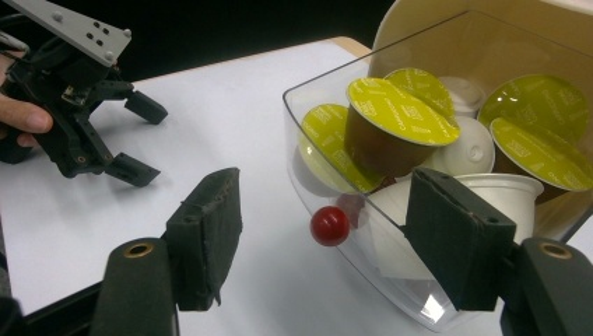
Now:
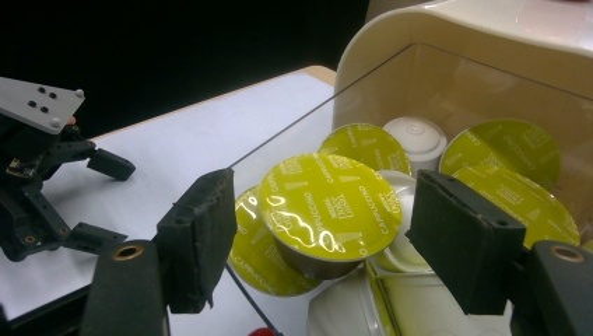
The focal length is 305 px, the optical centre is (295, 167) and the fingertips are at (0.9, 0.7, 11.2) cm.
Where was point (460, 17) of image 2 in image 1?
out of view
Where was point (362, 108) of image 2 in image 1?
[412, 63]
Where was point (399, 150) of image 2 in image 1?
[446, 98]
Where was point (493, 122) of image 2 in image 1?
[535, 76]
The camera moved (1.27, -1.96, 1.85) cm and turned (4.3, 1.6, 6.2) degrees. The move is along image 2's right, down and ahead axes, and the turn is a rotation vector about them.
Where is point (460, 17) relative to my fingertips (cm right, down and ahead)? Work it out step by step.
Same point in image 1: out of view, so can't triangulate
Depth by eye ≈ 10.5 cm
Right of the camera = (x - centre x) × depth / focal length = (460 - 295) × 10.5 / 305 = 5.7 cm
Down from the camera = (y - centre y) × depth / focal length = (17 - 167) × 10.5 / 305 = -5.2 cm
From the fingertips = (right, down, depth) - fingertips = (5.7, -5.2, 10.5) - (0.9, 0.7, 11.2) = (4.8, -5.9, -0.7) cm
Between the fingers? no
